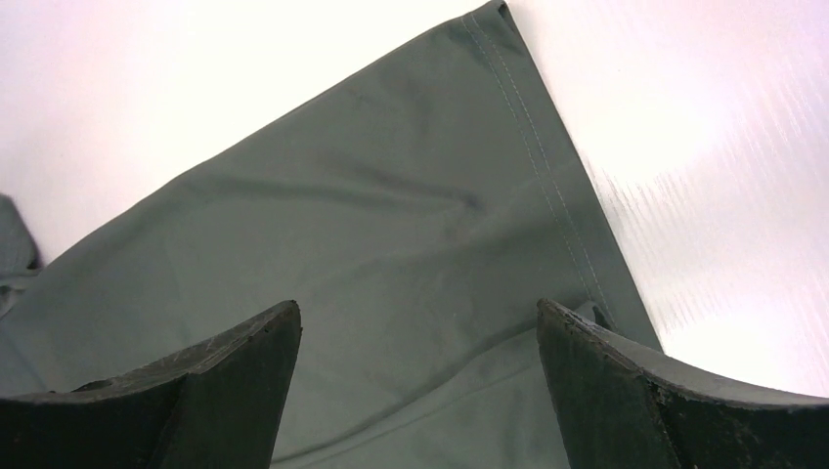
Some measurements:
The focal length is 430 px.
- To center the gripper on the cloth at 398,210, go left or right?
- Left.
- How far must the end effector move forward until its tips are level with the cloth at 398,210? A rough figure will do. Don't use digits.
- Nine centimetres.
